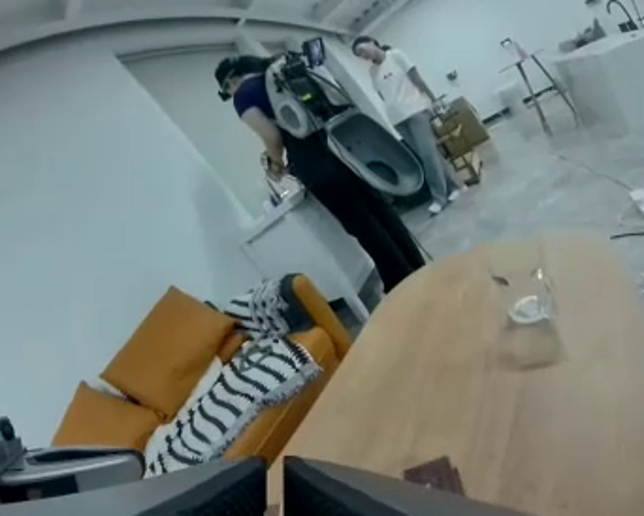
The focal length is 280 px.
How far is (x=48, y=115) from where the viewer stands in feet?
3.81

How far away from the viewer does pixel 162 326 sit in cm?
110.4

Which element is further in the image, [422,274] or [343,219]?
[343,219]

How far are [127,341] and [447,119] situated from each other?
11.348ft

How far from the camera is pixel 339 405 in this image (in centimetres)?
45.6

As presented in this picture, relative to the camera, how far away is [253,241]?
171.4 centimetres

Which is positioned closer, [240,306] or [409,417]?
[409,417]

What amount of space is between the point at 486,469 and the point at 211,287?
153.9cm

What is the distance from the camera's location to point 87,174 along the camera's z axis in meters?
1.24

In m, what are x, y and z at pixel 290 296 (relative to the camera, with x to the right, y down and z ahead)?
(-0.113, 0.142, 1.046)

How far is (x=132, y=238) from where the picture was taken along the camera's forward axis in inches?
51.41

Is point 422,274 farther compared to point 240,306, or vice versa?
point 240,306

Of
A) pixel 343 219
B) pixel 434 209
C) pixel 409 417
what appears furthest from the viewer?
pixel 434 209

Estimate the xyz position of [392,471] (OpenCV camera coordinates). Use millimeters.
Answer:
(97, 255, 289)

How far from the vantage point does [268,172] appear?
1.57m

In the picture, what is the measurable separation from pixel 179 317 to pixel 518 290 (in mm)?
1216

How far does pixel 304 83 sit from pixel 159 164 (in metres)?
0.99

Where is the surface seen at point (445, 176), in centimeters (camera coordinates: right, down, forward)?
(113.8, -77.2, 262.9)

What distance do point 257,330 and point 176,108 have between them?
200.2 cm

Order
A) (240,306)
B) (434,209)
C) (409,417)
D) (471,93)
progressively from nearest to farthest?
(409,417) < (240,306) < (434,209) < (471,93)

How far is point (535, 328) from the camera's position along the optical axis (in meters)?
0.36

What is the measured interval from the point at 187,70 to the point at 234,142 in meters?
0.91

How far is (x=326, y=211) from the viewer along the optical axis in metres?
1.69
